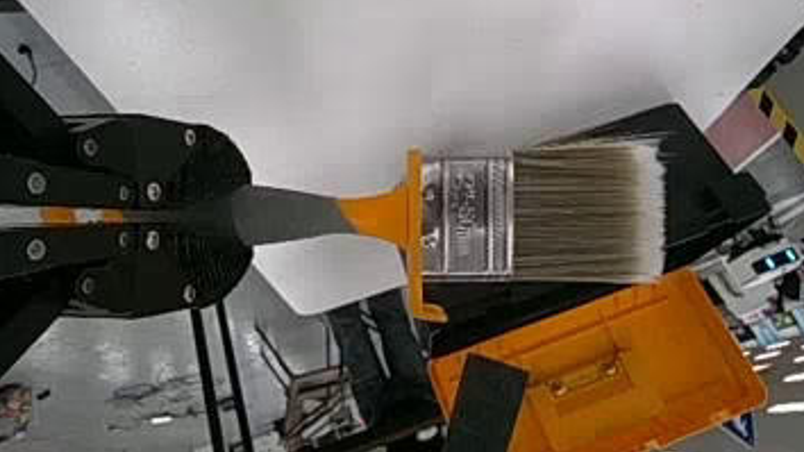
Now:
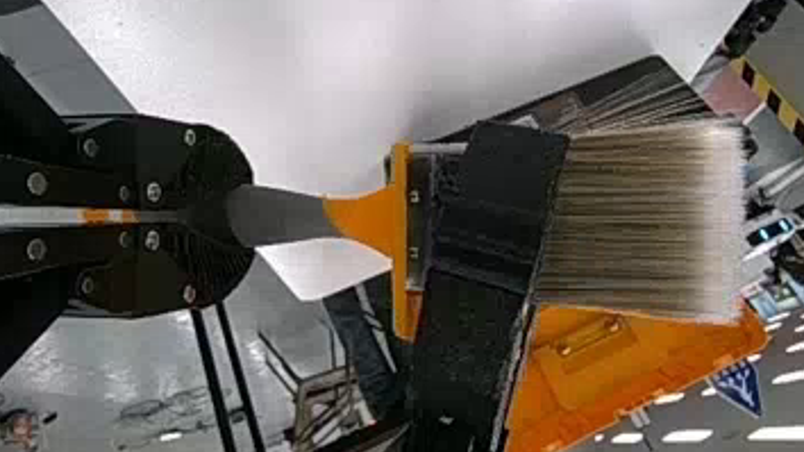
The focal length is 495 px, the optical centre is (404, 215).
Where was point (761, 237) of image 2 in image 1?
[767, 265]
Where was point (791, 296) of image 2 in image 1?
[793, 325]
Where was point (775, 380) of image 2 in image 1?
[770, 409]
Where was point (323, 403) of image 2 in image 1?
[315, 399]
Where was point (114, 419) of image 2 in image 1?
[106, 399]
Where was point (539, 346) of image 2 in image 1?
[534, 384]
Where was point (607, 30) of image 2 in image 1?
[627, 78]
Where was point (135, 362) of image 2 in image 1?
[130, 345]
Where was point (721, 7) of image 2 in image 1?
[745, 60]
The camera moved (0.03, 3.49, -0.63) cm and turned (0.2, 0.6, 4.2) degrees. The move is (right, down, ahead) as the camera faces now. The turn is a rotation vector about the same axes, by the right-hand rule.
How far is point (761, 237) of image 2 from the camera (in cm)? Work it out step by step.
In image 1: (767, 265)
Lens distortion: small
With the camera's turn undone = (767, 265) rotated by (-0.2, -0.6, -4.2) degrees = (762, 240)
Parallax in y = 240 - 237 = 3 px, too small to triangulate
Depth by eye ~ 639.3 cm
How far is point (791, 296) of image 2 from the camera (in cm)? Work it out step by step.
In image 1: (793, 325)
Lens distortion: small
With the camera's turn undone = (793, 325) rotated by (-0.2, -0.6, -4.2) degrees = (792, 298)
Parallax in y = 298 - 296 = 2 px, too small to triangulate
Depth by eye ~ 743.7 cm
